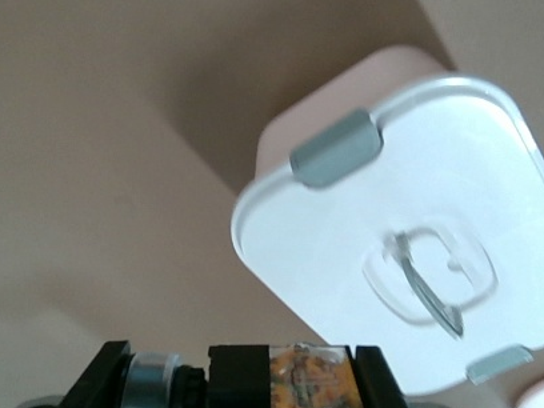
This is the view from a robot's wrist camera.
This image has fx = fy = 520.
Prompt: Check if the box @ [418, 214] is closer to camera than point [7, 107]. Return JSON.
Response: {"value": true}

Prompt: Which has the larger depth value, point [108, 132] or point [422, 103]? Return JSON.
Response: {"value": "point [108, 132]"}

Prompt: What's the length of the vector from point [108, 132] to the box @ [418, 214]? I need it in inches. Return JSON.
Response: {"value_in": 12.2}

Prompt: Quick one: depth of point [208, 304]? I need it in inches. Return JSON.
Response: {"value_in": 26.4}

